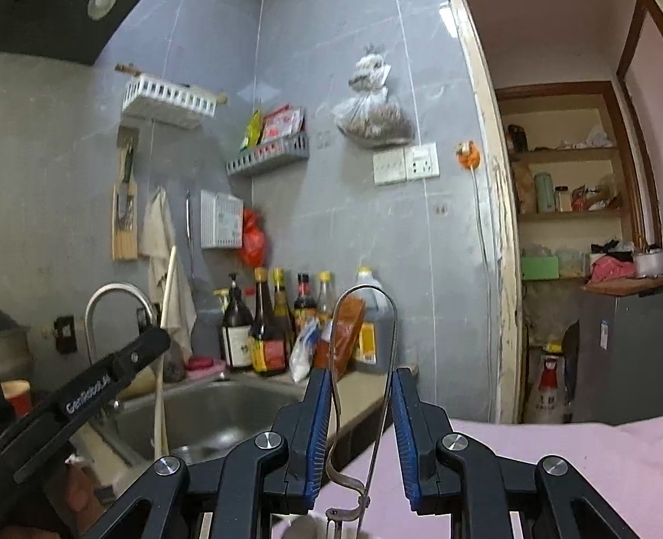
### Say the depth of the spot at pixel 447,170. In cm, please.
75.5

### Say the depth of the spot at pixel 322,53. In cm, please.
94.6

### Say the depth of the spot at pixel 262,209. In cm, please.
108.5

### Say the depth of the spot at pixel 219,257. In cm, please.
97.0

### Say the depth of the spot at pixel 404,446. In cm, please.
8.4

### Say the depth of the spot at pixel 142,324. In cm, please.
74.0

